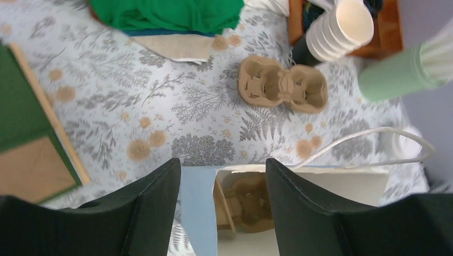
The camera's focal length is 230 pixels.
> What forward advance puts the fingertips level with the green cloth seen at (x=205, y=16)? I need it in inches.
14.1
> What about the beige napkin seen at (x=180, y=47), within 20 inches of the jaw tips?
yes
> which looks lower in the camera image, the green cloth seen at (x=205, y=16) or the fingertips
the fingertips
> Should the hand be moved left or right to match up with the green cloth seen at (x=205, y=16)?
left
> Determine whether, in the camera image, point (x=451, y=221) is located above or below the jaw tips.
below
